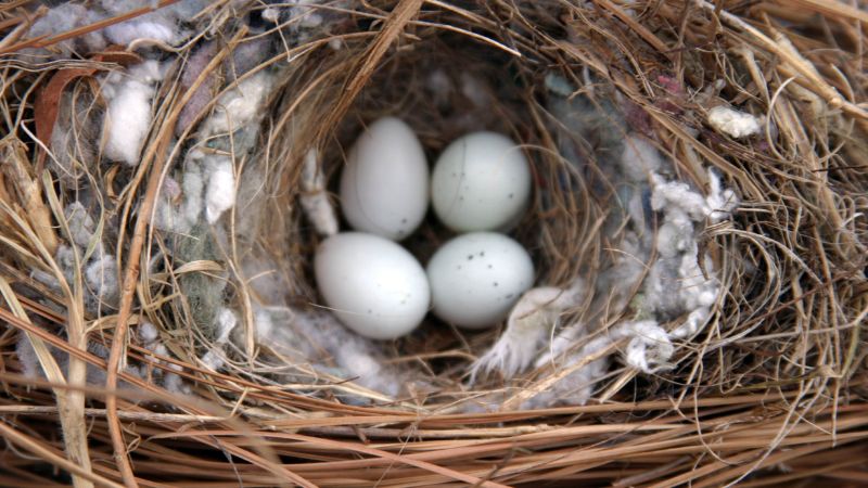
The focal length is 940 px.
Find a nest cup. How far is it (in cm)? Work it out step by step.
Pixel: (437, 116)
Edges: (242, 184), (616, 155)
Size in the image = √((616 − 242)² + (184 − 155)²) = 375 px
Actual size ≈ 5.7 cm
Distance = focal length × actual size / size in the image = 940 × 5.7 / 375 = 14.3 cm
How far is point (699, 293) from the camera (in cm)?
12.4
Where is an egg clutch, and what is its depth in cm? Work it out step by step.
Pixel: (394, 215)
Edges: (337, 315), (518, 148)
Size in the image = √((518 − 337)² + (315 − 148)²) = 246 px
Actual size ≈ 3.7 cm
Distance = focal length × actual size / size in the image = 940 × 3.7 / 246 = 14.1 cm
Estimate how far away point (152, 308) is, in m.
0.12
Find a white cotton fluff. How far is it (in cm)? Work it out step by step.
Pixel: (527, 329)
Edges: (472, 382), (578, 279)
Size in the image = √((578 − 472)² + (382 − 279)²) = 148 px
Actual size ≈ 2.2 cm
Distance = focal length × actual size / size in the image = 940 × 2.2 / 148 = 14.0 cm
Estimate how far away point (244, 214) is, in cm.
13.2
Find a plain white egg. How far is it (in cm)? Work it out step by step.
Pixel: (385, 180)
Edges: (382, 235), (390, 117)
Size in the image = √((390 − 382)² + (235 − 117)²) = 118 px
Actual size ≈ 1.8 cm
Distance = focal length × actual size / size in the image = 940 × 1.8 / 118 = 14.3 cm
